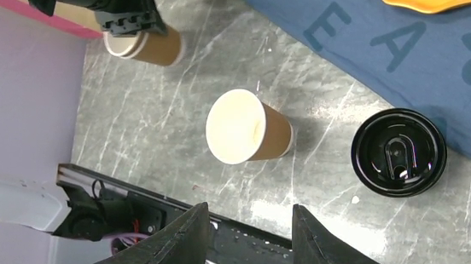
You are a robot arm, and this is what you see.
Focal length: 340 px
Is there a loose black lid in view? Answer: Yes.
